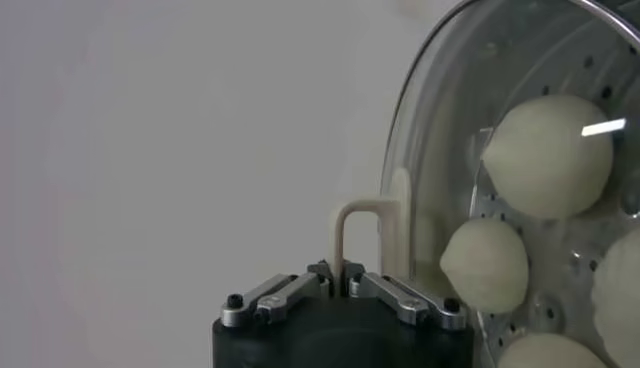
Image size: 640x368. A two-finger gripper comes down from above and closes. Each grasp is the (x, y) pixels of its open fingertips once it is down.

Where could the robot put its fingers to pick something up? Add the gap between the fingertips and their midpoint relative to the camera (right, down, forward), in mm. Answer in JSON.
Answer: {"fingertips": [[514, 213], [554, 84]], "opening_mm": 87, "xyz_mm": [139, -21, 214]}

